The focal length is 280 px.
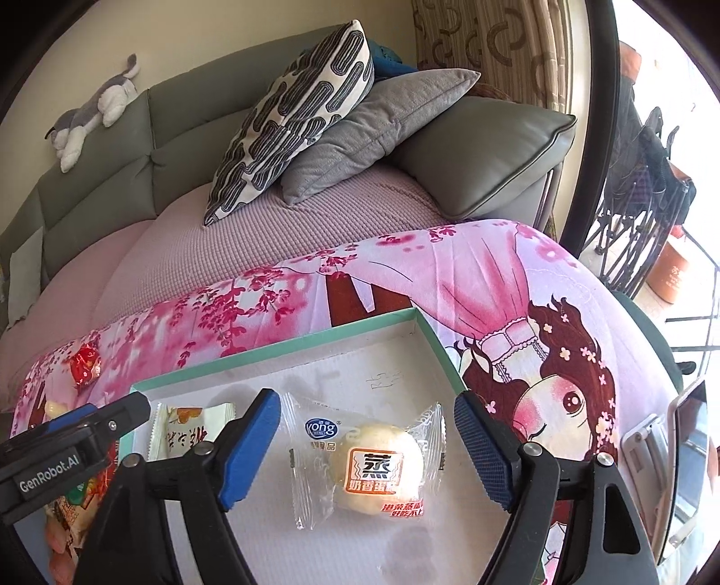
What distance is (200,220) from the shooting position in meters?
0.446

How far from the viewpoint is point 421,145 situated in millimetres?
411

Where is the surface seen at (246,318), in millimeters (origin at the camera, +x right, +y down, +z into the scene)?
(-126, 1, 276)

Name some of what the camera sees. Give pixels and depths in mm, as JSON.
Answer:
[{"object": "cake packet", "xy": [366, 468], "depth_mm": 125}]

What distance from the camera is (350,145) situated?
0.389 m

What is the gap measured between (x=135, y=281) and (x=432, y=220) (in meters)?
0.528

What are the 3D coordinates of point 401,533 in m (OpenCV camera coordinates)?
(0.023, 0.138, 0.137)

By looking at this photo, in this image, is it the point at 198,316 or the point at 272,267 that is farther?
the point at 272,267

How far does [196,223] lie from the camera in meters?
0.440

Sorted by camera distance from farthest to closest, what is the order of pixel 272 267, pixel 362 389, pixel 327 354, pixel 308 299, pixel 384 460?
pixel 272 267
pixel 308 299
pixel 327 354
pixel 362 389
pixel 384 460

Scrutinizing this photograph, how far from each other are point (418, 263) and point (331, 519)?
26.0cm

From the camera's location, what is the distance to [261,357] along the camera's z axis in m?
0.219

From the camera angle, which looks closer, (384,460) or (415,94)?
(384,460)

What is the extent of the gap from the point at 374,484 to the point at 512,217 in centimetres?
45.8

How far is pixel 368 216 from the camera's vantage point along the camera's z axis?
1.290 feet

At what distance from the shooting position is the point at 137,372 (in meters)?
0.241

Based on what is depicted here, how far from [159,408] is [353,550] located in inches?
7.99

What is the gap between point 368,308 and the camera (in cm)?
27.0
